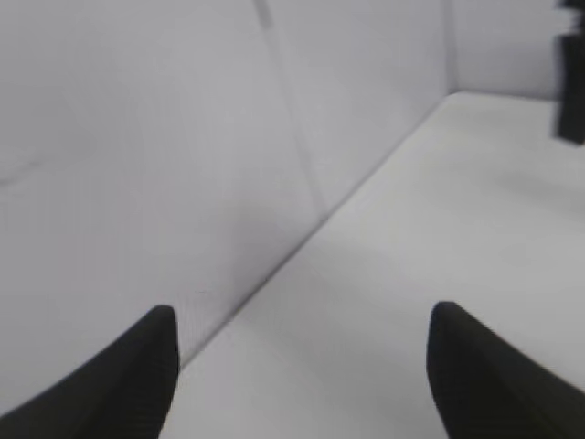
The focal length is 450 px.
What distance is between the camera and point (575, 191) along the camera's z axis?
0.521m

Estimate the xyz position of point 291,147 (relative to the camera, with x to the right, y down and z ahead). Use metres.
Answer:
(-0.002, -0.063, 0.497)

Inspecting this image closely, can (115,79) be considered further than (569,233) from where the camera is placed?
No

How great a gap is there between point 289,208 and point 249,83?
15.2 cm

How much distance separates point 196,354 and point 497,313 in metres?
0.285

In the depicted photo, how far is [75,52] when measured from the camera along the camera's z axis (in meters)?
0.314

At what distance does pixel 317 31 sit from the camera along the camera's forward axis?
0.492 metres

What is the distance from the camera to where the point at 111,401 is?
0.072 m

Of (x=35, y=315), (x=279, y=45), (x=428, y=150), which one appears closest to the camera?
(x=35, y=315)

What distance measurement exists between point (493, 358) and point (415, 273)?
0.402 m

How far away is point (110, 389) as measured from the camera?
0.241 ft

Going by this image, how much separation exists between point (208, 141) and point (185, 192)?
0.052 meters

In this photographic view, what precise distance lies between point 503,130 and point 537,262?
0.882ft

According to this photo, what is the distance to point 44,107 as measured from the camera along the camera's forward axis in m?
0.311

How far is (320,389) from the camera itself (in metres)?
0.384

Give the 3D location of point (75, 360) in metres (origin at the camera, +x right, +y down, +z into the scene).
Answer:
(-0.173, 0.125, 0.362)

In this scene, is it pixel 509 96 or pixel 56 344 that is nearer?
pixel 56 344

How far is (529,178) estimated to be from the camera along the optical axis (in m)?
0.554

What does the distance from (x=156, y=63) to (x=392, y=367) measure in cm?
32.0

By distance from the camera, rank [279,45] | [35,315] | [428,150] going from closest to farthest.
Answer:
[35,315] → [279,45] → [428,150]

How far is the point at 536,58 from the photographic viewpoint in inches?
25.47

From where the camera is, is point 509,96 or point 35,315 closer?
point 35,315

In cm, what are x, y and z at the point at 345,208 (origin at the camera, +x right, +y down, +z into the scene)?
(6.8, 0.6, 57.3)
